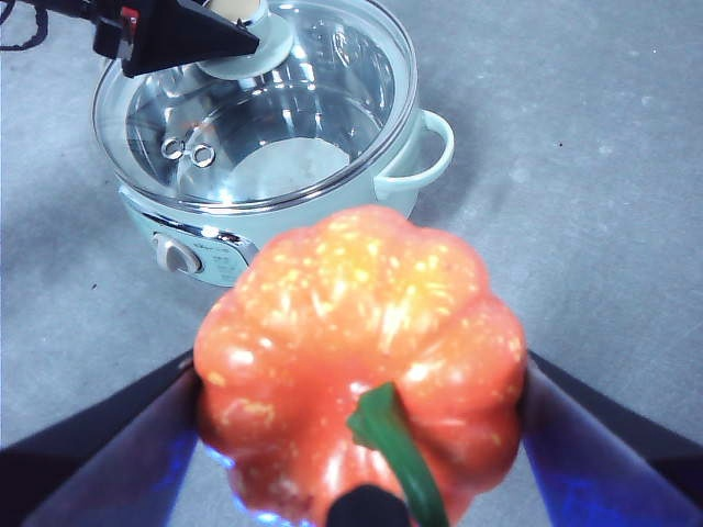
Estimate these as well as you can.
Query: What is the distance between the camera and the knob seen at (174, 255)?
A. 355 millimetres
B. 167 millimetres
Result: A
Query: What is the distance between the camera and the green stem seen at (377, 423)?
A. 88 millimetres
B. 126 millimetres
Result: A
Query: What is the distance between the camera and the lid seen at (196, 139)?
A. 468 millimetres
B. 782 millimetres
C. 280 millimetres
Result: A
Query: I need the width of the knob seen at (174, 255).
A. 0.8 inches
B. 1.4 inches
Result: B
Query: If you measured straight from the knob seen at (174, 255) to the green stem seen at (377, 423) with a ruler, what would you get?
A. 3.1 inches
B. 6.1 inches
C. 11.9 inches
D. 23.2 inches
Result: C
